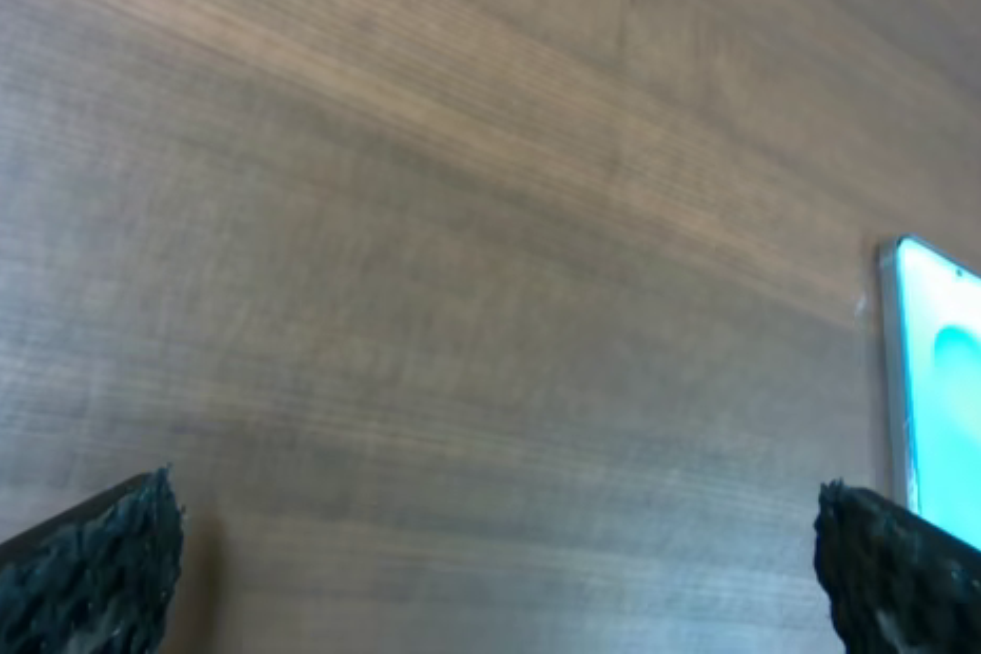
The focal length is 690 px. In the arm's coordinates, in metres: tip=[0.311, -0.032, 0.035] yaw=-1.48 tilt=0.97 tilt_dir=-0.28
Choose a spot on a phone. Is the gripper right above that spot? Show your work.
Phone: at (969, 484)
Spot straight below the gripper: (401, 535)
Gap right in the picture ≈ 0.186 m
Gap up in the picture ≈ 0.021 m
Picture right, in the arm's axes = (cos(yaw), sin(yaw)) = (cos(-1.48), sin(-1.48)) = (0.091, -0.996)
Picture up, in the arm's axes = (-sin(yaw), cos(yaw)) = (0.996, 0.091)
Move = gap right * picture right + gap up * picture up = 0.186 * (0.091, -0.996) + 0.021 * (0.996, 0.091) = (0.038, -0.183) m
Goal = tip + move = (0.311, -0.032) + (0.038, -0.183) = (0.349, -0.215) m
Length of the move = sqrt(0.038^2 + (-0.183)^2) = 0.187 m
Lined up (within 0.02 m)? 0.187 >= 0.02, so no
